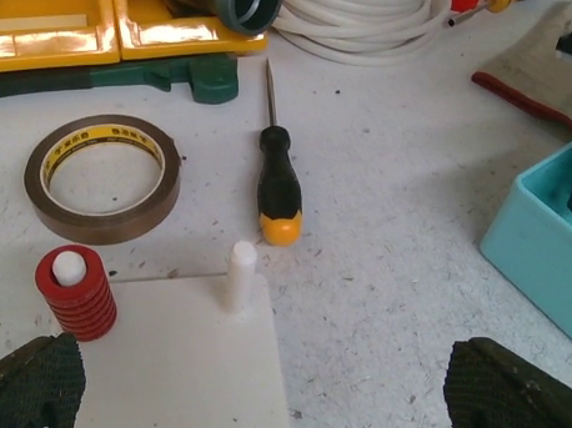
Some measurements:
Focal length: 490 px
Does the end effector need a leftward or rightward shift to align with the red spring at (74, 292)?
[A] right
[B] left
B
Does the end effector need a leftward or rightward shift to align with the tape roll at (103, 160)?
[A] left
[B] right
A
Does the end effector need a leftward or rightward shift to align with the white peg board at (171, 388)?
[A] right
[B] left
B
sideways move needed to align with the black-and-yellow screwdriver at (277, 171)?
4 mm to the right.
Looking down the gripper's axis, how far ahead of the tips is the red spring at (74, 292)?
[A] 105 mm
[B] 152 mm
A
What's the z-distance of the white peg board at (171, 388) from the camera?
[A] 146 mm
[B] 244 mm
[C] 88 mm
B
If we only count the gripper's forward direction, how far is the black-and-yellow screwdriver at (277, 171) from the fingertips?
[A] 93 mm
[B] 231 mm
[C] 146 mm
B
